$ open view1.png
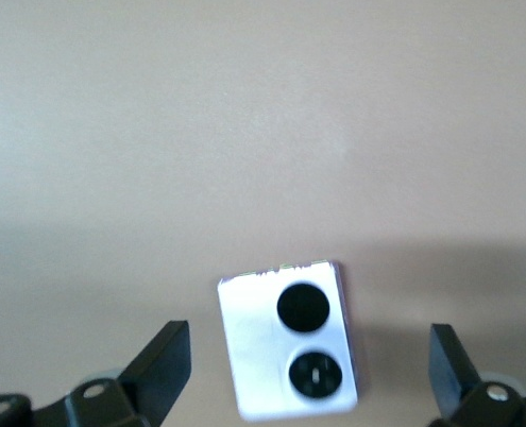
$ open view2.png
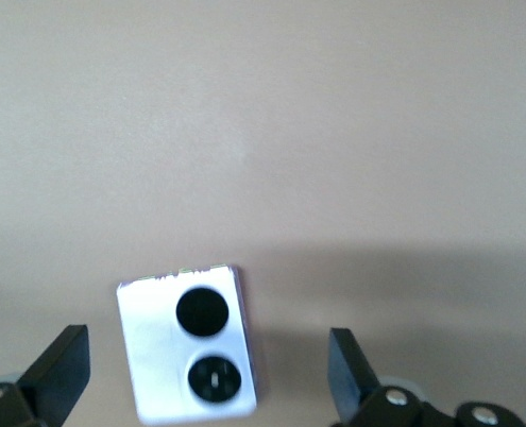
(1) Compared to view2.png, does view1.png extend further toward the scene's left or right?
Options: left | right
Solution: left
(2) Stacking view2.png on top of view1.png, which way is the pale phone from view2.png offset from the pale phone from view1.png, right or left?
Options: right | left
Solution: left
